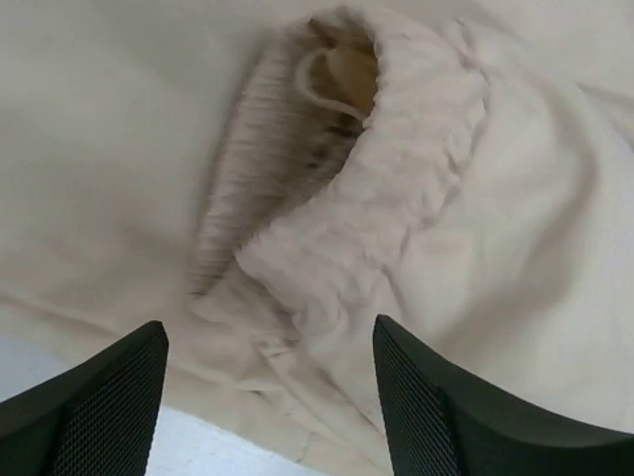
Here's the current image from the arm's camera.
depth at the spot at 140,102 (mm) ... 194
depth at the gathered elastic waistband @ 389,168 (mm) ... 167
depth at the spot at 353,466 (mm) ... 249
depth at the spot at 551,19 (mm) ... 230
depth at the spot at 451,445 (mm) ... 80
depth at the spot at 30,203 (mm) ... 191
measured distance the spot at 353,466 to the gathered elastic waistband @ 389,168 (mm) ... 156
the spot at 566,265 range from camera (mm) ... 196
